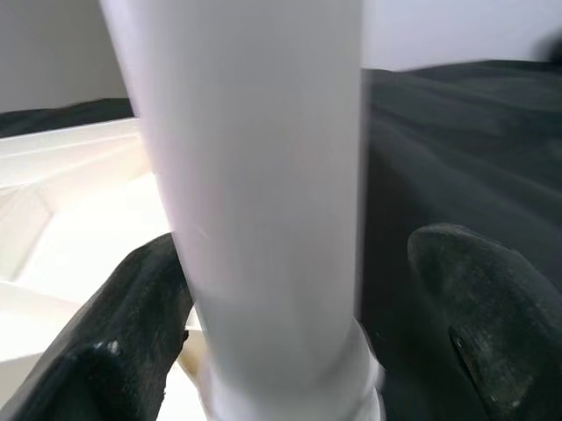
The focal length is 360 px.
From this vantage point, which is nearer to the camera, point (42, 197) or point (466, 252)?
point (466, 252)

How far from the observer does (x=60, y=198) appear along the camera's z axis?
0.32 meters

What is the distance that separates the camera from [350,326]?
0.08 metres

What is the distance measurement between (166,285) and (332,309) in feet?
0.11

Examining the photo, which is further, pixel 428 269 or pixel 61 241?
pixel 61 241

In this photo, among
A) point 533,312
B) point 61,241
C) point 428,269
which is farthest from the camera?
point 61,241

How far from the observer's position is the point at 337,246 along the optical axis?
0.07m

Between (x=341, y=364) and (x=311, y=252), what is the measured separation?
0.03m

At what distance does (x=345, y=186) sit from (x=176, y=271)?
4.0 centimetres

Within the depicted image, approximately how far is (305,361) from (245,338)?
14mm

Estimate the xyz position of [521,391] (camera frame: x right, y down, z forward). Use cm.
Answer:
(4.1, 3.2, 6.1)

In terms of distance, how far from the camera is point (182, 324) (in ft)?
0.25

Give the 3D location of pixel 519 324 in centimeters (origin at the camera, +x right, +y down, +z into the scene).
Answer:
(4.2, 2.1, 6.2)

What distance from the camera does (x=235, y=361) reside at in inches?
3.07

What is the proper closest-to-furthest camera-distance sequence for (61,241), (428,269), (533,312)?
(533,312), (428,269), (61,241)

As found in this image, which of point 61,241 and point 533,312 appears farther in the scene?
point 61,241

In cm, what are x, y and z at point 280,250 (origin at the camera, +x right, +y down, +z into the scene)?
(0.0, 0.8, 6.3)

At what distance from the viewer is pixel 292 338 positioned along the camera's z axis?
7.2cm

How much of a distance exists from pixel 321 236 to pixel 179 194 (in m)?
0.03

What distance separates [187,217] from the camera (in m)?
0.06

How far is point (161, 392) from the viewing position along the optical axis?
68mm

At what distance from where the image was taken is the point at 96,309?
63 mm
